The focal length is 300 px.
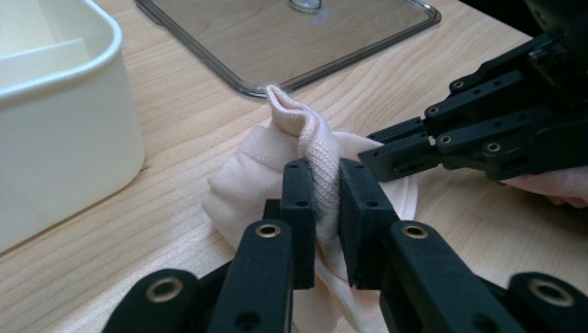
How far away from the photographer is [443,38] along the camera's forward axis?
342mm

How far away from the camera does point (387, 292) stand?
0.065 m

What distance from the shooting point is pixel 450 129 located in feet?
0.565

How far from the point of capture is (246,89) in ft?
0.736

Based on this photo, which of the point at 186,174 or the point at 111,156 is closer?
the point at 111,156

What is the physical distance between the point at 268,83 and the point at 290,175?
6.53 inches

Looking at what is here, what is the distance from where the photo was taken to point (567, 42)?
13.1cm

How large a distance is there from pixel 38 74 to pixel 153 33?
0.403 feet

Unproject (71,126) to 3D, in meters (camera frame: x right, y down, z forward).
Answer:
(-0.083, -0.015, 0.111)

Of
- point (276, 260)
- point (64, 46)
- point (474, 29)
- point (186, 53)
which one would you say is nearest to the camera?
point (276, 260)

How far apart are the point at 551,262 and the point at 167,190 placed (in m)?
0.229

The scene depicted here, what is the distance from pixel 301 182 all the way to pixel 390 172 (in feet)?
0.347

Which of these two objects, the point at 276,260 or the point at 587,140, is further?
the point at 587,140

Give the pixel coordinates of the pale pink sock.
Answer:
(278, 172)

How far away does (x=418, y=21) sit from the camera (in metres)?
0.353

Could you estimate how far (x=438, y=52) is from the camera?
0.318 metres

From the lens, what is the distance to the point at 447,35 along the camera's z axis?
347 mm

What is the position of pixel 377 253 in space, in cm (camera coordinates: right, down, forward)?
(1.9, 2.0, 6.8)
